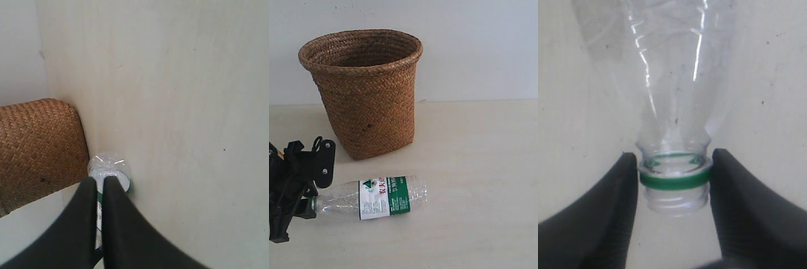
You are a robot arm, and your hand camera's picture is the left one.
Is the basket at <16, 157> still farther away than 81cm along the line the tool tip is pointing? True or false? False
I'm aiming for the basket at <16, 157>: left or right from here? Left
